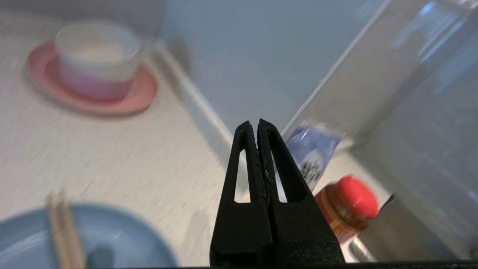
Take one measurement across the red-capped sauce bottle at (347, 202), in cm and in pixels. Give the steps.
True size ≈ 7.9 cm
Opposite edges: (335, 182), (363, 229)
Size in pixels = sqrt((363 - 335)^2 + (229 - 182)^2) = 55 px
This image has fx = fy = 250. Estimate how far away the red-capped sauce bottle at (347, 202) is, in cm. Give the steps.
Distance = focal length * true size / size in pixels = 250 * 7.9 / 55 = 35.9 cm
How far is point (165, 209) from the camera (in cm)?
34.3
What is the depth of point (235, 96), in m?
0.42
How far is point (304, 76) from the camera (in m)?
0.33
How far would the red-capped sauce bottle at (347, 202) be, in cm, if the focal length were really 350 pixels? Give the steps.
Distance = focal length * true size / size in pixels = 350 * 7.9 / 55 = 50.3 cm
